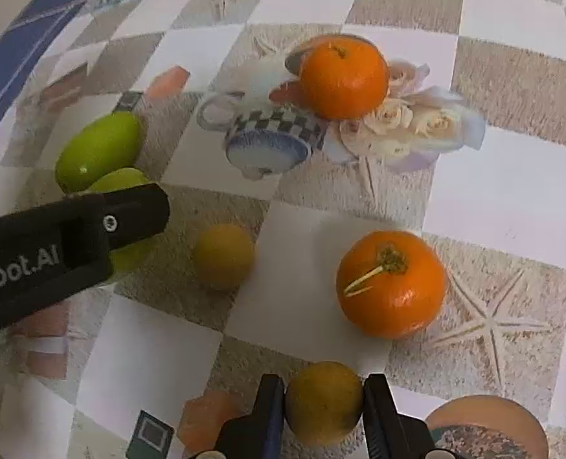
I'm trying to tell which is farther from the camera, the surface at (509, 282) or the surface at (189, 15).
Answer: surface at (189, 15)
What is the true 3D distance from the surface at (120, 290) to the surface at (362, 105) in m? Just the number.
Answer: 0.140
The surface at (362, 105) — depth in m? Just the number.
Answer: 0.164
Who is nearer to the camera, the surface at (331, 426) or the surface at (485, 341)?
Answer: surface at (331, 426)
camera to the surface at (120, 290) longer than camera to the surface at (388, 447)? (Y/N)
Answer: Y
